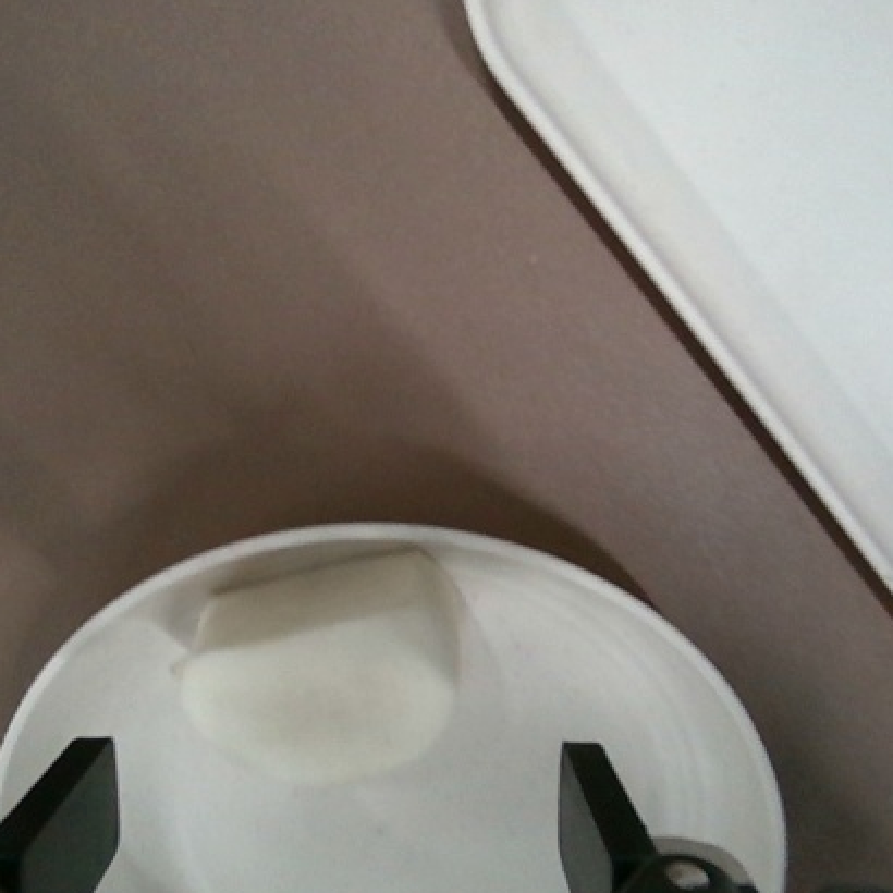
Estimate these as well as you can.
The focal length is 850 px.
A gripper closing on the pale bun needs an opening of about 67 mm.
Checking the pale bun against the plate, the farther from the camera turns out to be the plate.
